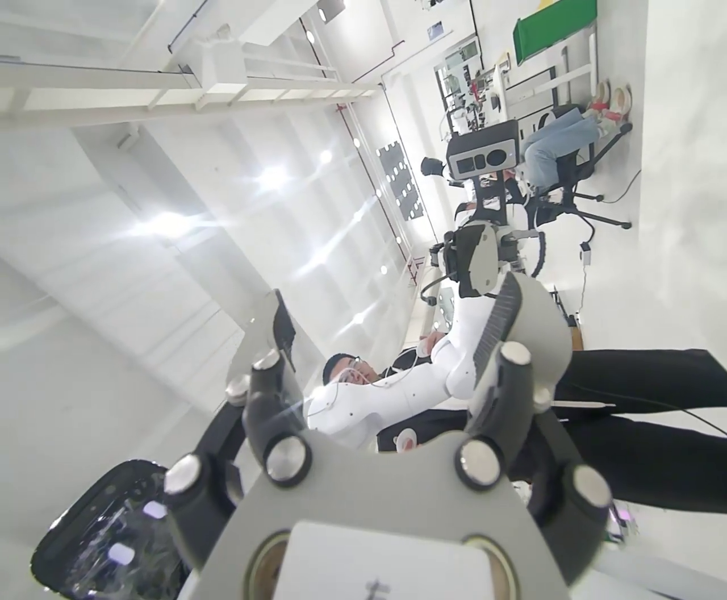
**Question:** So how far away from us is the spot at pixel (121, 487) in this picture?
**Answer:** 0.42 meters

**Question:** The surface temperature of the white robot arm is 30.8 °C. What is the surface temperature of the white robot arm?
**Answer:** The surface temperature of the white robot arm is 30.8 °C.

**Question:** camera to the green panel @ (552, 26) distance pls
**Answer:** 1.72 meters

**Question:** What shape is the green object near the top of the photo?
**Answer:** Flat and rectangular

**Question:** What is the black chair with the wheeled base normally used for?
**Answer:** Sitting on

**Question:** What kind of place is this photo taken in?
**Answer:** It is a bright indoor room with white walls and lights overhead, like a lab or workshop.

